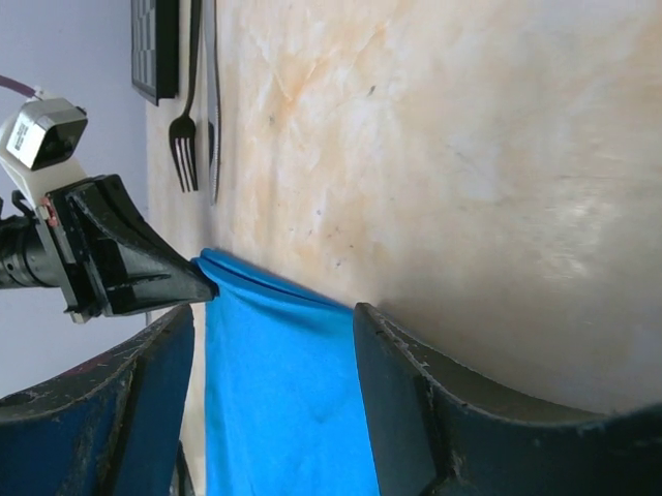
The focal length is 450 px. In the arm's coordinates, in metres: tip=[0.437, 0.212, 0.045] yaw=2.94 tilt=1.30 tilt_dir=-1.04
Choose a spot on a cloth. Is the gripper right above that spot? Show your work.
Cloth: at (284, 413)
Spot straight below the gripper: (352, 306)
Offset right in the picture ≈ -0.065 m
Offset up in the picture ≈ -0.066 m
Picture right, in the arm's axes = (cos(yaw), sin(yaw)) = (cos(2.94), sin(2.94)) = (-0.980, 0.200)
Picture up, in the arm's axes = (-sin(yaw), cos(yaw)) = (-0.200, -0.980)
Move = offset right · picture right + offset up · picture up = -0.065 · (-0.980, 0.200) + (-0.066) · (-0.200, -0.980) = (0.077, 0.052) m
New position = tip + move = (0.437, 0.212) + (0.077, 0.052) = (0.514, 0.264) m
Length of the move = √(0.077² + 0.052²) = 0.093 m
Lined up (within 0.02 m)? 0.093 ≥ 0.02, so no
